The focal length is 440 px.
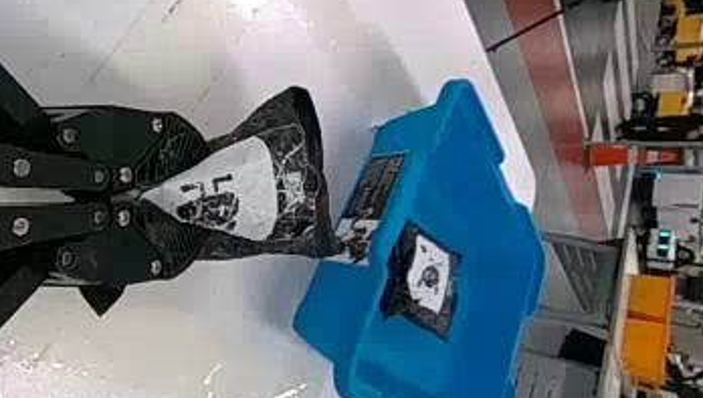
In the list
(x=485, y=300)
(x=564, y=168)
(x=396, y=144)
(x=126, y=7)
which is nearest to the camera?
(x=126, y=7)

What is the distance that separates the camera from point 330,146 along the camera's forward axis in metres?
0.327

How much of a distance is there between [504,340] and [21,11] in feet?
1.664

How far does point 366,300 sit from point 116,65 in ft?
0.586

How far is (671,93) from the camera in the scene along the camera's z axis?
7.105 m

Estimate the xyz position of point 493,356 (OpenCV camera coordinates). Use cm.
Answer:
(16.1, 17.8, 49.5)

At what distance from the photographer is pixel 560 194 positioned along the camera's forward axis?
423.0 centimetres

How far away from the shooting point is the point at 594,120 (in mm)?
5053

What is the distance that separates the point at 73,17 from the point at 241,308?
0.179 m

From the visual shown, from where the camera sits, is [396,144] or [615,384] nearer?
[396,144]

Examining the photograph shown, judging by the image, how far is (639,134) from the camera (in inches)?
232.41

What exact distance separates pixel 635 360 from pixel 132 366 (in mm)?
2222

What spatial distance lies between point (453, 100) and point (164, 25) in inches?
7.52

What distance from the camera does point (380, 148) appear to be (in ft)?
1.142

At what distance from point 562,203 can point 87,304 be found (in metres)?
4.653

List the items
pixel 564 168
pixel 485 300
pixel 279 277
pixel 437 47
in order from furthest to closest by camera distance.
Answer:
pixel 564 168, pixel 485 300, pixel 437 47, pixel 279 277

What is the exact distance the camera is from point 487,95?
555 mm

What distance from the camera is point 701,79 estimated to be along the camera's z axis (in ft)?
26.807

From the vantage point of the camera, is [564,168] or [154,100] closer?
[154,100]

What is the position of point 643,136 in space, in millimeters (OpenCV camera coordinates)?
(3925, -844, 5861)

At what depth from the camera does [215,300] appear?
258mm

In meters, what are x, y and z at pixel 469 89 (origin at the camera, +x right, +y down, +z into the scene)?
(0.088, -0.081, 0.325)

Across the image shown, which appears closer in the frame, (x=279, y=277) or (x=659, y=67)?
(x=279, y=277)
